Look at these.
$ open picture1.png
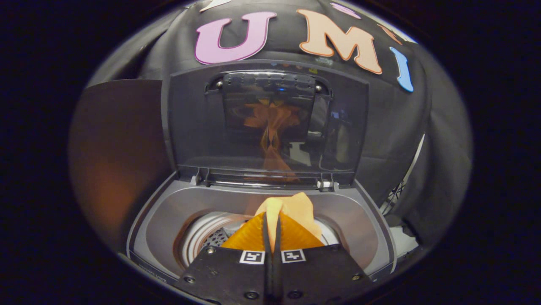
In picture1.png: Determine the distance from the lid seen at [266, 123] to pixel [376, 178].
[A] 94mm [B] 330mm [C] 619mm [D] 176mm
C
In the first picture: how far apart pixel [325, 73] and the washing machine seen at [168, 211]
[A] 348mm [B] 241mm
A
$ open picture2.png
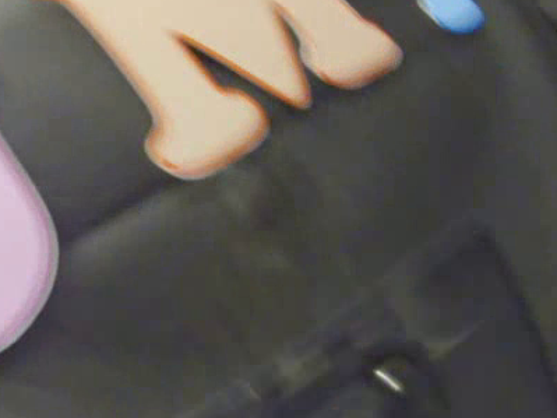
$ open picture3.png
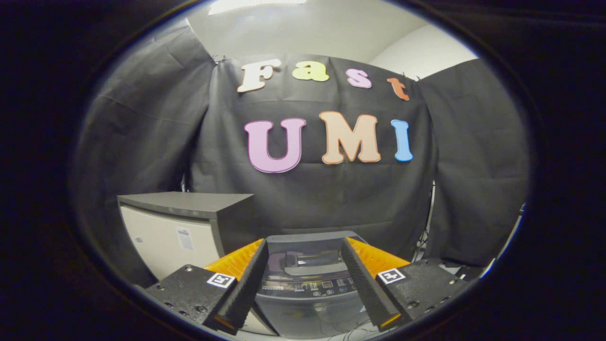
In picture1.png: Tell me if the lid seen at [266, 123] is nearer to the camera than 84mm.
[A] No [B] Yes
A
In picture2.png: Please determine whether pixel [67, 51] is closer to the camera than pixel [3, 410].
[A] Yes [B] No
B
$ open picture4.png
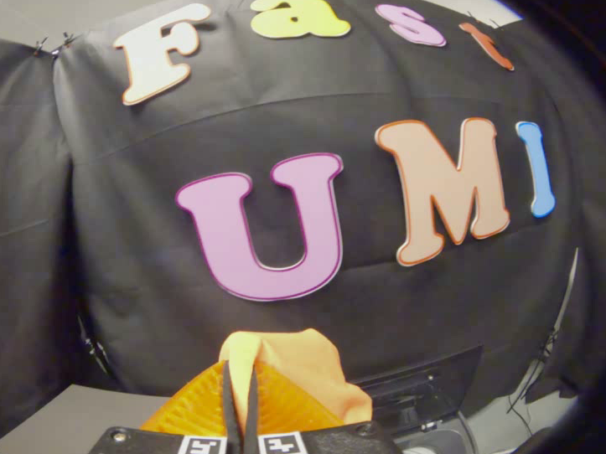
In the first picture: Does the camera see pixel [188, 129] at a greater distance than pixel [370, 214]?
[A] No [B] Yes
B
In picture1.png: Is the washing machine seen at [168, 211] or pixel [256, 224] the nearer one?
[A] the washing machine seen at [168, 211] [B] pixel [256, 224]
B
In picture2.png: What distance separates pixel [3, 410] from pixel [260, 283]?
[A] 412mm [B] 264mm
B
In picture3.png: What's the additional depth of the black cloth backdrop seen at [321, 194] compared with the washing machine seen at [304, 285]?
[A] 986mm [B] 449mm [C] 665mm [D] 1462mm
B
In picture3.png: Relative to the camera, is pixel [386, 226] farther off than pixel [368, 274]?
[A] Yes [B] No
A
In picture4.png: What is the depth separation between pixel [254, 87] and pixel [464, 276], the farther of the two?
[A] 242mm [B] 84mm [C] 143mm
B
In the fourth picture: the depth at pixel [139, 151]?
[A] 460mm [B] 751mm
A
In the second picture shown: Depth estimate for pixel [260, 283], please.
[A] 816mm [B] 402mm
B
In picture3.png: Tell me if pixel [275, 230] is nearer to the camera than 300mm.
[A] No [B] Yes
A
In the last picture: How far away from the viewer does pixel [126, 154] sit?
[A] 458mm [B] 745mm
A
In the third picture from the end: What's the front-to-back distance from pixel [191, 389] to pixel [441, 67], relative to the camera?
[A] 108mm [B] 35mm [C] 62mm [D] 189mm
D
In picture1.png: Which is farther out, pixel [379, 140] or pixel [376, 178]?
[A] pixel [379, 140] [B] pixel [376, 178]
B
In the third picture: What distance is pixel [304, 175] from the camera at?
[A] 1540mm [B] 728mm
B
